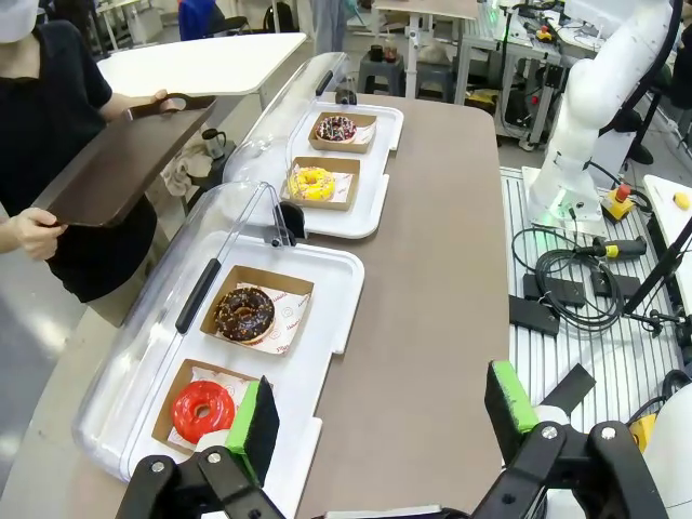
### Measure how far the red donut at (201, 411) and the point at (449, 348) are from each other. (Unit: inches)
Around 14.4 in, point to point.

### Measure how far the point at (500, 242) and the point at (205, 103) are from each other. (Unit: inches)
Around 25.8 in, point to point.

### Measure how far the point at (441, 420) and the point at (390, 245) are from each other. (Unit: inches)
Around 12.5 in, point to point.

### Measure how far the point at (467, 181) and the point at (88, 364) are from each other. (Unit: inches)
Around 67.1 in, point to point.

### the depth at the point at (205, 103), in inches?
29.4 in from the camera.

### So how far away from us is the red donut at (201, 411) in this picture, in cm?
Somewhere near 47.9 cm.

